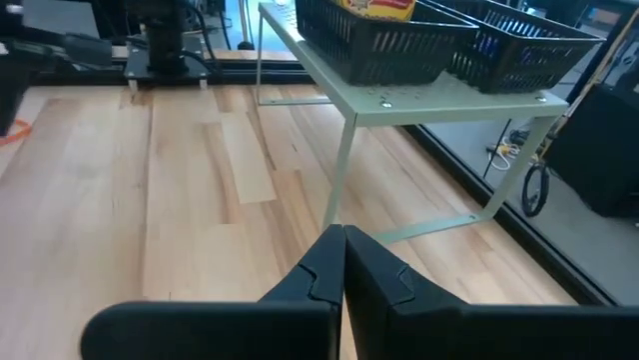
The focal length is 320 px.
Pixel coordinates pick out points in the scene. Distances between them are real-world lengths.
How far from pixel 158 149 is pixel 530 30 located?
0.45 metres

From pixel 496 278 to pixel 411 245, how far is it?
0.09 meters

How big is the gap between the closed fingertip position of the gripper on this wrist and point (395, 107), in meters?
0.16

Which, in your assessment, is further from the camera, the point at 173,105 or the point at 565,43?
the point at 173,105

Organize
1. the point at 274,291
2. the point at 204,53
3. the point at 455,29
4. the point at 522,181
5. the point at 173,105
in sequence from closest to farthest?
the point at 274,291
the point at 455,29
the point at 173,105
the point at 204,53
the point at 522,181

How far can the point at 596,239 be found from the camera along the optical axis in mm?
1701

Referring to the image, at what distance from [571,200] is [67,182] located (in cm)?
243.4

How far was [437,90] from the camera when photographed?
281mm

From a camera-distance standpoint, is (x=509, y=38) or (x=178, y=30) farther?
(x=178, y=30)

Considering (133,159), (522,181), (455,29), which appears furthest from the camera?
(522,181)

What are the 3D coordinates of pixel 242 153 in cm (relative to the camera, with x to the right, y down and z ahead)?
(-9.7, -3.8, 42.4)

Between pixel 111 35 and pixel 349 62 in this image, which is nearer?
pixel 349 62

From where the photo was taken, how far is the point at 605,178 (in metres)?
1.83

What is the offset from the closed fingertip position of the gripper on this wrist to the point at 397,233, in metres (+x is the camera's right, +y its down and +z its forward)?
(0.078, 0.037, 0.243)

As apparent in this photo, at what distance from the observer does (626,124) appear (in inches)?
67.76

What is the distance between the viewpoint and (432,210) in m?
0.39

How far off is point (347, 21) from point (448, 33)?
78 millimetres

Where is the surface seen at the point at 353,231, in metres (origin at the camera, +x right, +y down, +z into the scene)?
(0.011, 0.015, 0.098)

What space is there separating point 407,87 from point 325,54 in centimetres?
7.9

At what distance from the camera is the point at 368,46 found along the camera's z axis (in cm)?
23.4

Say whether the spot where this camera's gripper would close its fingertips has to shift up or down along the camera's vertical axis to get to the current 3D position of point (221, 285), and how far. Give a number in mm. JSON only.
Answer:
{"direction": "down", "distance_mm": 69}

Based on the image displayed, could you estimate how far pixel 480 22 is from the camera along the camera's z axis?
0.879 ft

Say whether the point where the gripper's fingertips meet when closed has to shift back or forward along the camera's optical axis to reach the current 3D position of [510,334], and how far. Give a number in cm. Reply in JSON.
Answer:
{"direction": "back", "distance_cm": 7.5}

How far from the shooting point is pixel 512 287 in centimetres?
31.7

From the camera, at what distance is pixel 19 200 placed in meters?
0.31

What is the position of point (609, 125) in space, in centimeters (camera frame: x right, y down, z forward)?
(164.6, -31.8, 179.5)

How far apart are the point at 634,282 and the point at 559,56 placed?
1.86m
